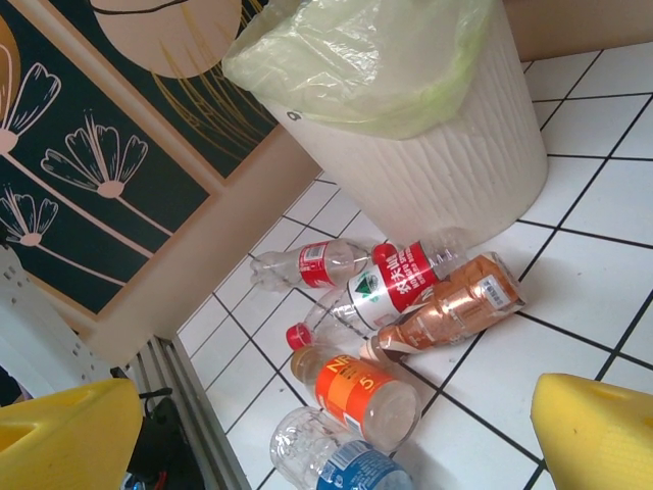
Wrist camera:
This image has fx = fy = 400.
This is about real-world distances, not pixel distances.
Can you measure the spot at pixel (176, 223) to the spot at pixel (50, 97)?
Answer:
around 11.1 inches
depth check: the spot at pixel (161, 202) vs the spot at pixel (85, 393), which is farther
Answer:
the spot at pixel (161, 202)
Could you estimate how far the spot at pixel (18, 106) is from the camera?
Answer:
around 24.3 inches
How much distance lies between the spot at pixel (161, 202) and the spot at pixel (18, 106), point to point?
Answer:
around 10.0 inches
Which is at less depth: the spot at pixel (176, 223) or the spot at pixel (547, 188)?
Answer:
the spot at pixel (547, 188)
